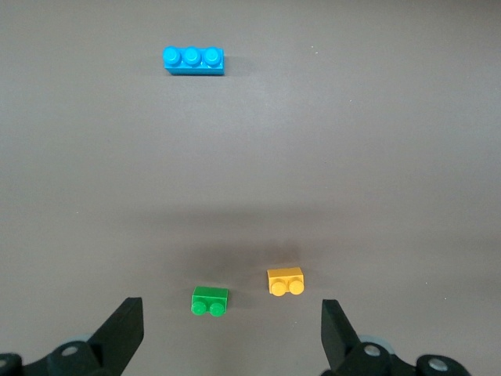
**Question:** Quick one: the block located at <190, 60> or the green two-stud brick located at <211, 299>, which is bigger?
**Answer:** The block.

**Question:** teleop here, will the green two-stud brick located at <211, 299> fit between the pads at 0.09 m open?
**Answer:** Yes.

